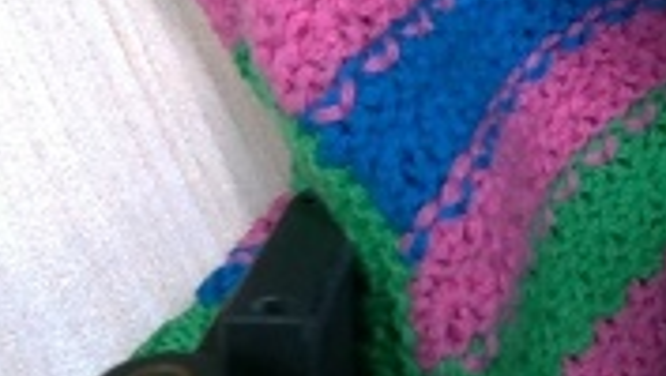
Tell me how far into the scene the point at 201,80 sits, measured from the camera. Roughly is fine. 116 millimetres
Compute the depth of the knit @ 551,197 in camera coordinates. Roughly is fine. 83 millimetres
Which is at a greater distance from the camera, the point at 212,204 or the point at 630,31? The point at 212,204
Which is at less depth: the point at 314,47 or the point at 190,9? The point at 314,47
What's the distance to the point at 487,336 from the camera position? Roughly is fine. 77 millimetres
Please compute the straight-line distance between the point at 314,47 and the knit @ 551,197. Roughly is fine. 29 millimetres
